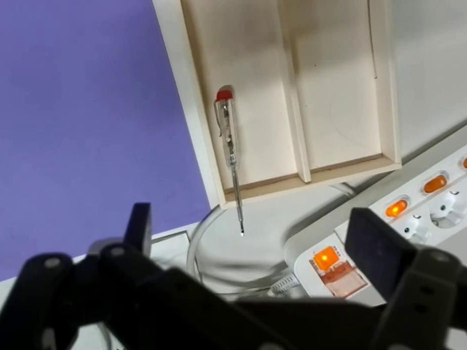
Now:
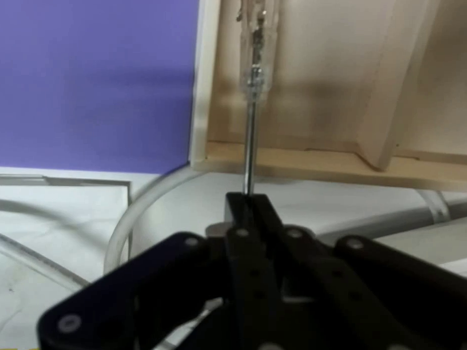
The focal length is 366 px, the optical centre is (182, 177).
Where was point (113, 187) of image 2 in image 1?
[179, 235]
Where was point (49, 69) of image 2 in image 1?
[134, 190]
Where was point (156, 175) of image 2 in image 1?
[198, 222]
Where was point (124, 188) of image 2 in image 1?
[185, 234]
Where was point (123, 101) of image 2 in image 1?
[171, 193]
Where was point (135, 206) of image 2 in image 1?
[193, 241]
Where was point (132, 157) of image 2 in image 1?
[184, 217]
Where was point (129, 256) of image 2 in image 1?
[199, 269]
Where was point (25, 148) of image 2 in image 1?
hidden
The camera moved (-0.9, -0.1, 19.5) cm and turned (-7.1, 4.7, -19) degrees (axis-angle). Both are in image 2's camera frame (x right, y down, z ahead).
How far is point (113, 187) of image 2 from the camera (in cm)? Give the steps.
Match in image 1: (179, 235)
Lens distortion: small
With the camera's turn undone = (179, 235) rotated by (7.1, -4.7, 19) degrees = (138, 181)
Disparity in x = 138 - 113 = 25 px
Pixels from centre = 138 - 182 = -44 px
Depth = (focal length * move right - pixels from centre * move ahead) / disparity = (366 * (-0.9) - (-44) * 19.5) / 25 = (-329.4 - (-858)) / 25 = 528.6 / 25 = 21.1 cm
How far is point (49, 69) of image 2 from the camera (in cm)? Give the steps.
Match in image 1: (134, 190)
Lens distortion: small
With the camera's turn undone = (134, 190) rotated by (7.1, -4.7, 19) degrees = (109, 123)
Disparity in x = 109 - 49 = 60 px
Pixels from centre = 109 - 182 = -73 px
Depth = (focal length * move right - pixels from centre * move ahead) / disparity = (366 * (-0.9) - (-73) * 19.5) / 60 = (-329.4 - (-1423.5)) / 60 = 1094.1 / 60 = 18.2 cm
